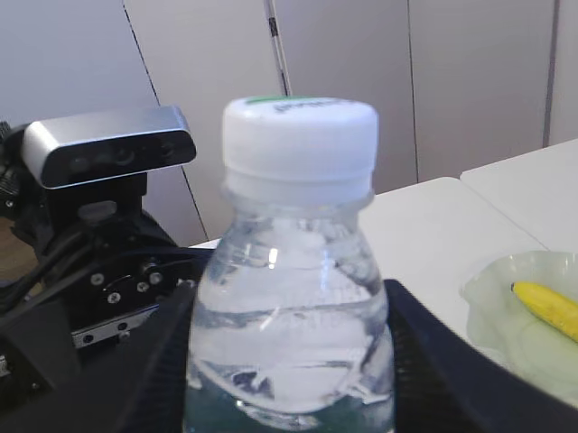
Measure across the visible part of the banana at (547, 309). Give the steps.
True size ~ 3.7 cm
Edge pixels: (541, 319), (558, 293)
Size in pixels = sqrt((558 - 541)**2 + (319 - 293)**2) = 31 px
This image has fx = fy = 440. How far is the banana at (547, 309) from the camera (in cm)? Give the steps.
Depth = focal length * true size / size in pixels = 440 * 3.7 / 31 = 52.5 cm
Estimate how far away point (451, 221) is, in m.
0.77
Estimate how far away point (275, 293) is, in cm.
9.3
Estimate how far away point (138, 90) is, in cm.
134.0
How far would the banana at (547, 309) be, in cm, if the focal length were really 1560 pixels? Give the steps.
Depth = focal length * true size / size in pixels = 1560 * 3.7 / 31 = 186.2 cm
